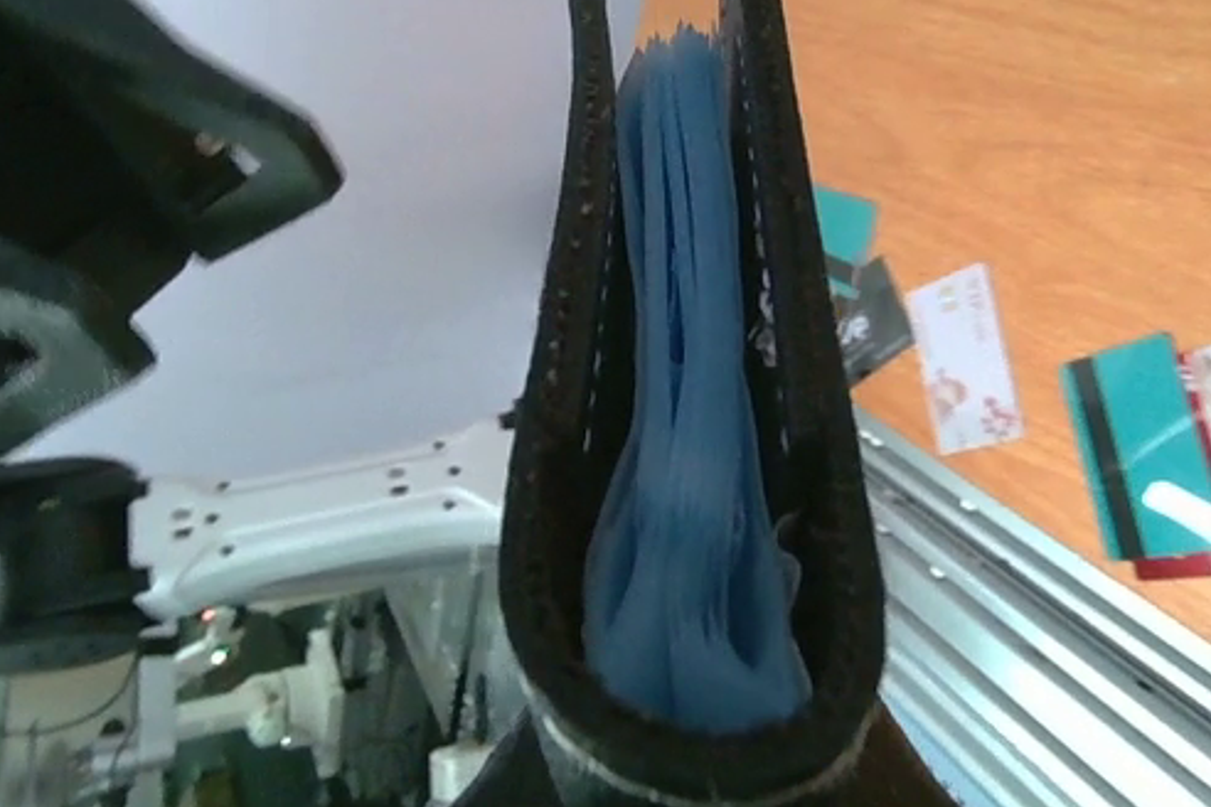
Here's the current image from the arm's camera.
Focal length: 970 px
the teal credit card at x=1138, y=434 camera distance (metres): 0.39
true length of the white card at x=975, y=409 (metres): 0.08
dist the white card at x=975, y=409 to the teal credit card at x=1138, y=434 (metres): 0.08
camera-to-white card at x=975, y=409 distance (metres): 0.46
